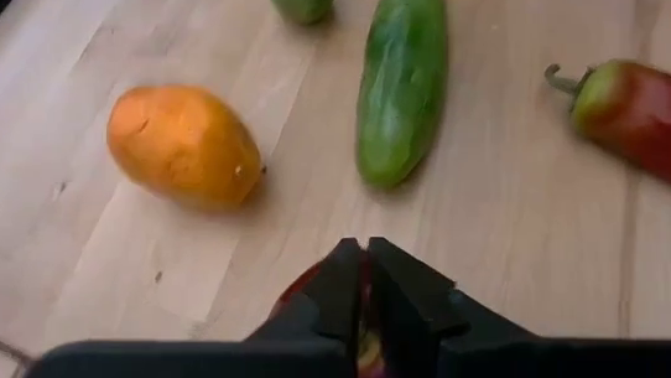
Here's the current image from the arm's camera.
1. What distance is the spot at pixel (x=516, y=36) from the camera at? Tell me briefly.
Measured from the camera, the spot at pixel (x=516, y=36) is 25.2 cm away.
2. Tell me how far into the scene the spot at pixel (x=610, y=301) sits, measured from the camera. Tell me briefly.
The camera sees the spot at pixel (x=610, y=301) at a depth of 18.4 cm.
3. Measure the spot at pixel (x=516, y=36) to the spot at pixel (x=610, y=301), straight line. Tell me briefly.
Going straight from the spot at pixel (x=516, y=36) to the spot at pixel (x=610, y=301) covers 16.2 cm.
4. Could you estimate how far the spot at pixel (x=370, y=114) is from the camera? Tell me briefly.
Seen from the camera, the spot at pixel (x=370, y=114) lies at a depth of 20.5 cm.
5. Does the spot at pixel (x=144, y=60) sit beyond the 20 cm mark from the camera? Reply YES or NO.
YES
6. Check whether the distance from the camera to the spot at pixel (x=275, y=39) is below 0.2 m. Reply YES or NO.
NO
